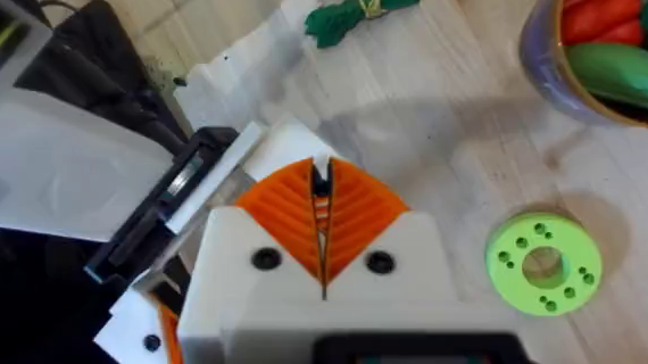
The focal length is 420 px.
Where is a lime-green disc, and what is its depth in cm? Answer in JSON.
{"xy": [551, 294], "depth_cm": 35.5}
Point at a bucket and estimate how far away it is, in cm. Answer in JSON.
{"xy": [543, 60], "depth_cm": 29.2}
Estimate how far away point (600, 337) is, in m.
0.371
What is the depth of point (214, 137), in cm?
21.6
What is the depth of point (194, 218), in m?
0.223
